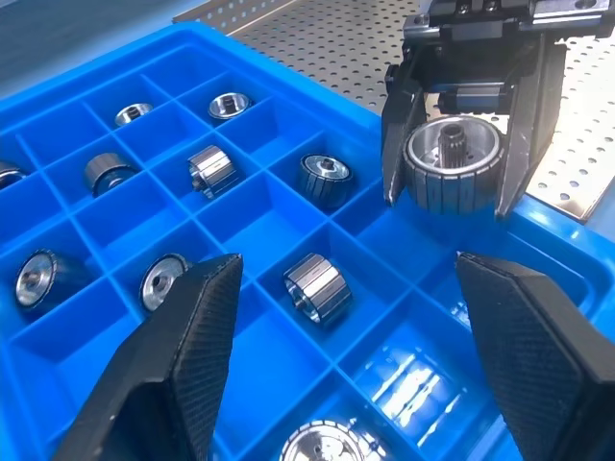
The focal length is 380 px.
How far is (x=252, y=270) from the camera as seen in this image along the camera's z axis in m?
0.223

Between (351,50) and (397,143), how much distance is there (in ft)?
0.897

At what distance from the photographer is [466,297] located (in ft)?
0.322

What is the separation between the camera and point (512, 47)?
15.8 centimetres

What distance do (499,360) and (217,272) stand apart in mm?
65

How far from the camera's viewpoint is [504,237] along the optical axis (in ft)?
0.590

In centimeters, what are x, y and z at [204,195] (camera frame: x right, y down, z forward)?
(-7.2, -2.7, 26.0)

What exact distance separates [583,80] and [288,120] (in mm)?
268

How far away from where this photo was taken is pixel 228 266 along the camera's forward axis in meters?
0.093

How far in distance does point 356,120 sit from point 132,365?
191 mm

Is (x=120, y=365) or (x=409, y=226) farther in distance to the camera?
(x=409, y=226)

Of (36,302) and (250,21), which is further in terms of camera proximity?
(250,21)

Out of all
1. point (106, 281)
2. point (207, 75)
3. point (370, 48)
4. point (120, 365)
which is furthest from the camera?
point (370, 48)

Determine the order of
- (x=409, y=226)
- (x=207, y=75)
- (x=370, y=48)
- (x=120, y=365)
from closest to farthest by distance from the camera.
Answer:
(x=120, y=365)
(x=409, y=226)
(x=207, y=75)
(x=370, y=48)

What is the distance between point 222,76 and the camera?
11.62 inches

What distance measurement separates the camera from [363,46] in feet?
1.275

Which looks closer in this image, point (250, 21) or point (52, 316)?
point (52, 316)

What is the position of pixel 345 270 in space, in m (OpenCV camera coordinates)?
(0.021, 0.020, 0.212)

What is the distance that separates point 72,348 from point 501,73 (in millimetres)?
254

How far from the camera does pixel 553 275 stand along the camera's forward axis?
0.553 ft

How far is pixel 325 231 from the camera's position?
205 mm

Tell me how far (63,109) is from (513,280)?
1.065ft

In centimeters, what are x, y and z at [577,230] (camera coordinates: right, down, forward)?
(11.5, -0.1, 15.9)
